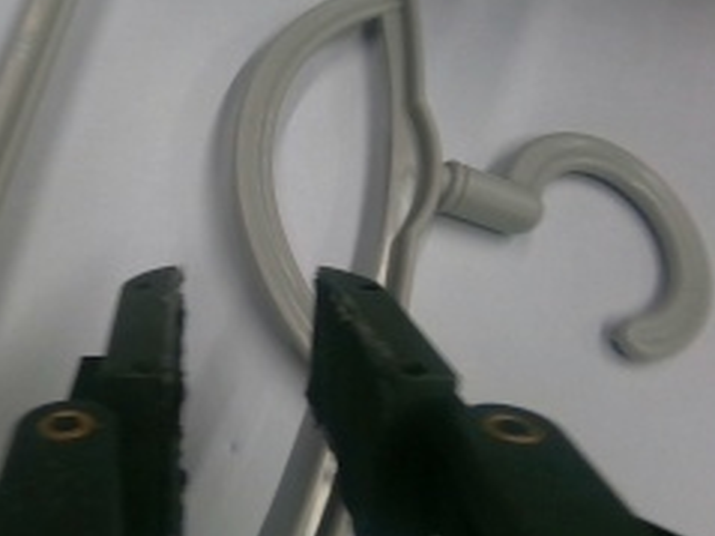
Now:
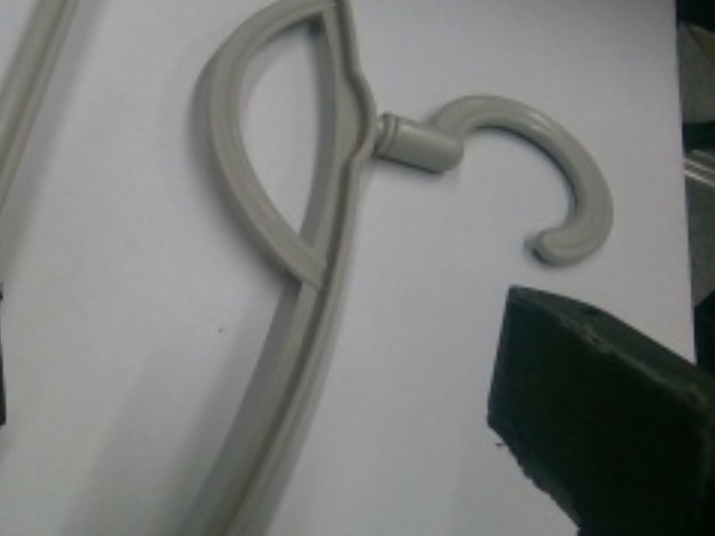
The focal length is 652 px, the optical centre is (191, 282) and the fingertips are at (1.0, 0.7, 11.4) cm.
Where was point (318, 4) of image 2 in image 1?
[379, 4]
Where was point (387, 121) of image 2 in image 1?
[454, 172]
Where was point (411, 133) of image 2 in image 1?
[482, 189]
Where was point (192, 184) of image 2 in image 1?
[209, 247]
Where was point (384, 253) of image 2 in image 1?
[437, 339]
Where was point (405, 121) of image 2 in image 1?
[476, 173]
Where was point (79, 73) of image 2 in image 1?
[78, 91]
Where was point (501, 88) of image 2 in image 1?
[589, 121]
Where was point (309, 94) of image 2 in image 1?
[359, 122]
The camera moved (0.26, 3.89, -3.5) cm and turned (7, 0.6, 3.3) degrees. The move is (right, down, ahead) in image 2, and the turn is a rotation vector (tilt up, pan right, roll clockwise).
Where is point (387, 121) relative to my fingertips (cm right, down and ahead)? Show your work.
Match in image 1: (454, 172)
Lens distortion: small
With the camera's turn undone = (454, 172) rotated by (-7, -0.6, -3.3) degrees = (438, 238)
Parallax in y = 238 − 121 = 117 px
Pixels from centre = 238 − 282 = -44 px
Depth = (focal length × move down − pixels from centre × move ahead) / parallax = (652 × 3.89 − (-44) × (-3.5)) / 117 = (2536.28 − 154) / 117 = 2382.28 / 117 = 20.4 cm
Right of the camera = (x − centre x) × depth / focal length = (387 − 191) × 20.4 / 652 = 6.1 cm
Down from the camera = (y − centre y) × depth / focal length = (121 − 282) × 20.4 / 652 = -5.0 cm
From the fingertips = (right, down, depth) − fingertips = (6.1, -5.0, 20.4) − (1.0, 0.7, 11.4) = (5.1, -5.7, 9.0) cm
Is that point where the fingertips would close? no
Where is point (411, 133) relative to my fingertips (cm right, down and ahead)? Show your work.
Match in image 1: (482, 189)
Lens distortion: small
With the camera's turn undone = (482, 189) rotated by (-7, -0.6, -3.3) degrees = (467, 253)
Parallax in y = 253 − 133 = 120 px
Pixels from centre = 253 − 282 = -29 px
Depth = (focal length × move down − pixels from centre × move ahead) / parallax = (652 × 3.89 − (-29) × (-3.5)) / 120 = (2536.28 − 101.5) / 120 = 2434.78 / 120 = 20.3 cm
Right of the camera = (x − centre x) × depth / focal length = (411 − 191) × 20.3 / 652 = 6.8 cm
Down from the camera = (y − centre y) × depth / focal length = (133 − 282) × 20.3 / 652 = -4.6 cm
From the fingertips = (right, down, depth) − fingertips = (6.8, -4.6, 20.3) − (1.0, 0.7, 11.4) = (5.8, -5.3, 8.9) cm
Is that point where the fingertips would close? no
